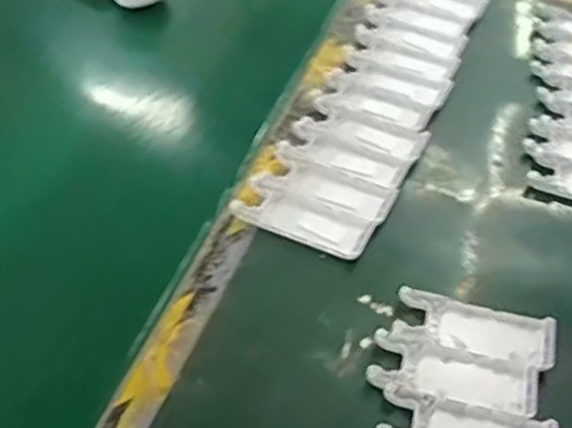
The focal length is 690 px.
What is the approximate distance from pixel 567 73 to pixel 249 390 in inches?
17.90

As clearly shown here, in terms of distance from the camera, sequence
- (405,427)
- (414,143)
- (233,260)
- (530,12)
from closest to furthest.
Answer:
(405,427) < (233,260) < (414,143) < (530,12)

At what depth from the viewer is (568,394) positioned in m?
0.437

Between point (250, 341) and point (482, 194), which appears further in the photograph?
point (482, 194)

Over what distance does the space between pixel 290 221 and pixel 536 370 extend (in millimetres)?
207

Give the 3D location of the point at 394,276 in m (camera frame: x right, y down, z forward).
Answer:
(0.079, 0.045, 0.500)

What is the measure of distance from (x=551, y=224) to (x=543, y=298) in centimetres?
7.4

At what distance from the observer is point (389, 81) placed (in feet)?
2.173

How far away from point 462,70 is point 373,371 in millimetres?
344

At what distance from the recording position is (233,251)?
20.56 inches

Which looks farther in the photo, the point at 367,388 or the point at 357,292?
the point at 357,292

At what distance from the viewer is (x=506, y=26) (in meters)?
0.716

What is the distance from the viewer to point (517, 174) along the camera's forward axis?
0.573 metres

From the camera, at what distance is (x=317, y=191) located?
1.825ft

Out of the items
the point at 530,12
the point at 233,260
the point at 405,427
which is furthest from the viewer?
the point at 530,12

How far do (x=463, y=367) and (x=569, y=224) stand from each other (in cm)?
16.2

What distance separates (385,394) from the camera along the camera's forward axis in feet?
1.433

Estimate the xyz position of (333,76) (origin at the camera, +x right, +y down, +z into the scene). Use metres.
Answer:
(0.045, -0.130, 0.659)

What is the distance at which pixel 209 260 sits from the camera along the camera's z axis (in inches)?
20.48

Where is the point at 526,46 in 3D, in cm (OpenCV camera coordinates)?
(24.3, -17.0, 69.4)

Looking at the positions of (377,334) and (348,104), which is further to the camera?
(348,104)

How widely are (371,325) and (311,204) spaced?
116mm

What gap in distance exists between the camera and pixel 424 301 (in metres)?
0.483
